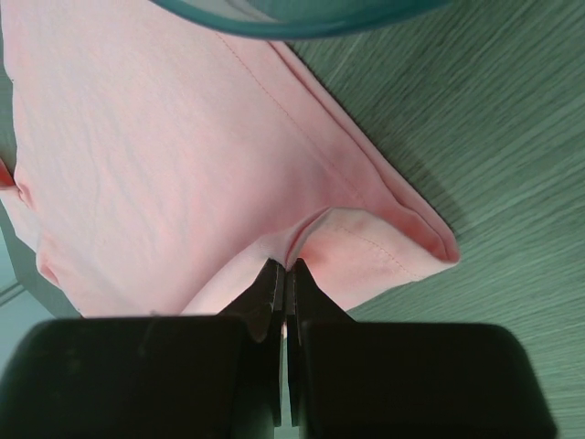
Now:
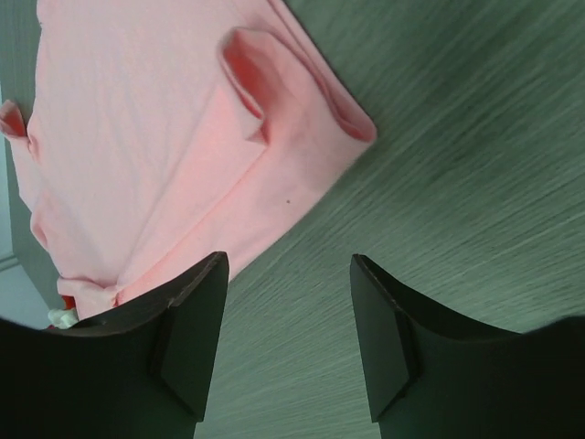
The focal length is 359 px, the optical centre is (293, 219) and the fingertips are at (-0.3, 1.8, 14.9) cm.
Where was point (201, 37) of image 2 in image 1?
[214, 106]
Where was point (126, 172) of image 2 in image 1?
[139, 224]
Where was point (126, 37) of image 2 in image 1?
[120, 98]
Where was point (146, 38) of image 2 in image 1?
[146, 101]
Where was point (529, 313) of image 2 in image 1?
out of view
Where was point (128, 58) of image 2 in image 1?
[126, 119]
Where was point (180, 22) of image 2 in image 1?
[187, 89]
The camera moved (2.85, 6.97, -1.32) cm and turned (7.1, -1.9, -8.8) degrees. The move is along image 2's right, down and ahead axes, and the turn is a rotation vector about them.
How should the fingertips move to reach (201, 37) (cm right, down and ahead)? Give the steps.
In image 1: (214, 106)
Lens distortion: small
Without the rotation = (214, 106) rotated by (-7.1, 1.9, 8.8) degrees = (243, 144)
Parallax in y = 144 - 37 = 107 px
Pixels from centre = 144 - 219 = -75 px
Depth = (focal length * move down - pixels from centre * move ahead) / parallax = (359 * 6.97 - (-75) * (-1.32)) / 107 = (2502.23 - 99) / 107 = 2403.23 / 107 = 22.5 cm
Right of the camera = (x - centre x) * depth / focal length = (201 - 293) * 22.5 / 359 = -5.8 cm
Down from the camera = (y - centre y) * depth / focal length = (37 - 219) * 22.5 / 359 = -11.4 cm
Offset = (right, down, depth) - fingertips = (-5.8, -11.4, 22.5) - (-0.3, 1.8, 14.9) = (-5.5, -13.2, 7.6) cm
Between the fingers? no
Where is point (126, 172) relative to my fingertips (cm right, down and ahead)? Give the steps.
In image 1: (139, 224)
Lens distortion: small
Without the rotation = (139, 224) rotated by (-7.1, 1.9, 8.8) degrees = (150, 246)
Parallax in y = 246 - 172 = 74 px
Pixels from centre = 246 - 219 = 27 px
Depth = (focal length * move down - pixels from centre * move ahead) / parallax = (359 * 6.97 - 27 * (-1.32)) / 74 = (2502.23 - (-35.64)) / 74 = 2537.87 / 74 = 34.3 cm
Right of the camera = (x - centre x) * depth / focal length = (126 - 293) * 34.3 / 359 = -16.0 cm
Down from the camera = (y - centre y) * depth / focal length = (172 - 219) * 34.3 / 359 = -4.5 cm
Offset = (right, down, depth) - fingertips = (-16.0, -4.5, 34.3) - (-0.3, 1.8, 14.9) = (-15.7, -6.3, 19.4) cm
Between the fingers? no
